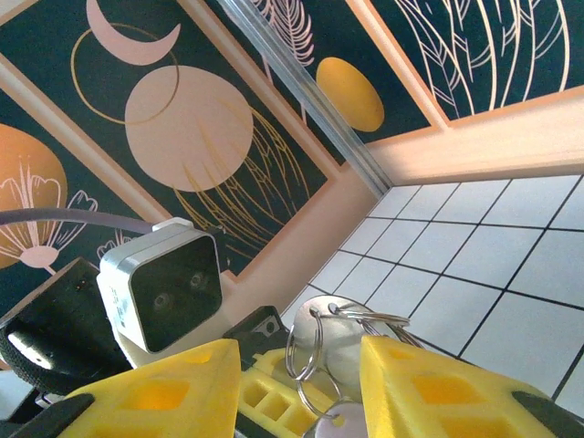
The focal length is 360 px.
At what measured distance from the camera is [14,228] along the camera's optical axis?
625 millimetres

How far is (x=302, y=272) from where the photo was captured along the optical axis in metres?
0.823

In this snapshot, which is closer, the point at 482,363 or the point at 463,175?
the point at 482,363

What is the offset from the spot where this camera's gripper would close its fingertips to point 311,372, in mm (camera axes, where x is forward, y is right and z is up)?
(55, 6, -28)

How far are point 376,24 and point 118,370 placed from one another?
0.575 meters

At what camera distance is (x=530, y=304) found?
15.20 inches

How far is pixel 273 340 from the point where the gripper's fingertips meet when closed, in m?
0.084

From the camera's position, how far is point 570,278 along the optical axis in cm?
37.6

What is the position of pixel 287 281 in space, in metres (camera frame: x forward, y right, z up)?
(0.810, -0.009, -0.132)

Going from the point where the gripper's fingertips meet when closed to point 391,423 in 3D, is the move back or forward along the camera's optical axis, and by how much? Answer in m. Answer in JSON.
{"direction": "back", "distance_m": 0.027}

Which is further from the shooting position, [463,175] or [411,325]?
[463,175]

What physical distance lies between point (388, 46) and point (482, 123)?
19.1cm

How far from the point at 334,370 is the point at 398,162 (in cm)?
70.7

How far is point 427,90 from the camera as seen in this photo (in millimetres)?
582

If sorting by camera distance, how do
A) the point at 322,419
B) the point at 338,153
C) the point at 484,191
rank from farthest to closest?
the point at 338,153
the point at 484,191
the point at 322,419

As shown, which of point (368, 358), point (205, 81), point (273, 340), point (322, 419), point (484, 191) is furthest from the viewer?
point (205, 81)

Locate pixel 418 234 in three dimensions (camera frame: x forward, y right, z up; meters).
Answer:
(0.628, 0.221, -0.020)

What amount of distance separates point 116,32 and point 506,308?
2.546 ft

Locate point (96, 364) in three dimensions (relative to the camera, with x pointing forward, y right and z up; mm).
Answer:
(198, -108, -79)

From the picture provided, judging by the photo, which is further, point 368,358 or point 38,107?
point 38,107

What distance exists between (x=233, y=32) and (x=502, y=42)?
0.520 m

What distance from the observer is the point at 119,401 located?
2.46 inches

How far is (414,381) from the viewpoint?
0.068 m

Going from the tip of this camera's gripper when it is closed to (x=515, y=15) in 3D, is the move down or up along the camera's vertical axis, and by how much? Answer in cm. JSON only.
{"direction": "up", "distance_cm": 27.2}

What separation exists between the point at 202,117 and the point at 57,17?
0.966ft

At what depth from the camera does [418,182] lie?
77.9cm

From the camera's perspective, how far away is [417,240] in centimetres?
61.6
